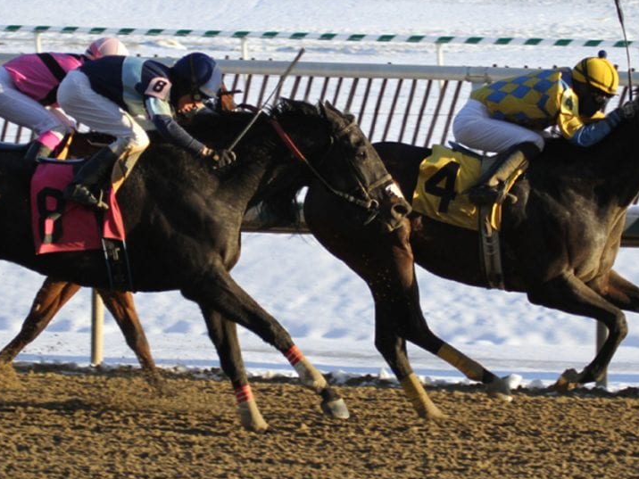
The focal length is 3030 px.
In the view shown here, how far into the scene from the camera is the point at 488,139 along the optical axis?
1458 cm

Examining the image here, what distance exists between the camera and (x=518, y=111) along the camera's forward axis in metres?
14.6

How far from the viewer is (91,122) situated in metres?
13.2

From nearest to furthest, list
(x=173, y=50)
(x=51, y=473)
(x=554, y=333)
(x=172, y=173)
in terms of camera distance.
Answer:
(x=51, y=473) → (x=172, y=173) → (x=554, y=333) → (x=173, y=50)

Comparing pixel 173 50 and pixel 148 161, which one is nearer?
pixel 148 161

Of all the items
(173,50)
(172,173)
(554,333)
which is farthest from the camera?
(173,50)

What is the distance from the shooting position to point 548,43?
33.5 metres

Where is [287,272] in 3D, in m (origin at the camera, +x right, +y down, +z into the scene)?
(-0.22, 0.23, 20.71)

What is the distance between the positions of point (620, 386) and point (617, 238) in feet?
4.93

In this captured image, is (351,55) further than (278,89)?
Yes

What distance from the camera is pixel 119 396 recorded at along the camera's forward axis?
14320 mm

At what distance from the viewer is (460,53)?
1505 inches

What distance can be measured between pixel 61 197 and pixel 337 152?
4.14ft

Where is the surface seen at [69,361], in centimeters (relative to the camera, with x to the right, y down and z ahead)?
(-143, 70, 1728)

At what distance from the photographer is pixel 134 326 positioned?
14.5 metres

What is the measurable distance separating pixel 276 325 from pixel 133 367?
4.10 meters

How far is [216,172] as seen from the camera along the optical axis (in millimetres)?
12773

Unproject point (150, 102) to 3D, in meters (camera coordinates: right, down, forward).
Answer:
(-0.70, -0.57, 12.52)

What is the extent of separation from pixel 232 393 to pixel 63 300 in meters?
1.42

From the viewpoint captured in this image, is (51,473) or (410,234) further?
(410,234)

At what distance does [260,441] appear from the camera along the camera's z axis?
12.1 metres

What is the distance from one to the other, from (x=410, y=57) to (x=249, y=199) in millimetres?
23929

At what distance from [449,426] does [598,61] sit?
257 cm
